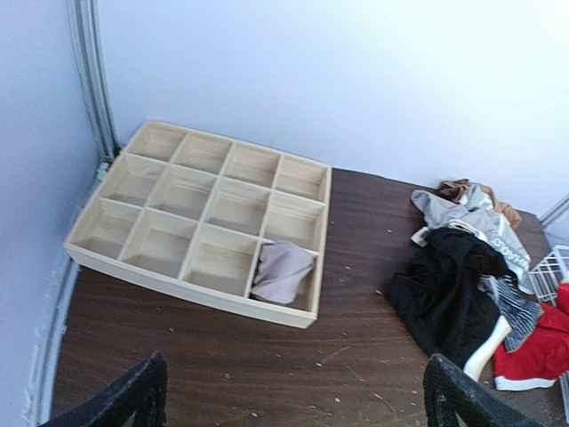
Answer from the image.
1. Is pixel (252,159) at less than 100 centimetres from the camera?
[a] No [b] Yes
[b] Yes
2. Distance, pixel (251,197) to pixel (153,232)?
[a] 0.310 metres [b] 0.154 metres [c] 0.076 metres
[b] 0.154 metres
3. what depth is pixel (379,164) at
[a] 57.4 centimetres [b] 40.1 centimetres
[a] 57.4 centimetres
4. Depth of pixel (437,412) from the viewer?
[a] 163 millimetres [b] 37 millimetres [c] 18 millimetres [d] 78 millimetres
[d] 78 millimetres
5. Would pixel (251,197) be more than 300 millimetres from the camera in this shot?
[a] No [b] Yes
[b] Yes
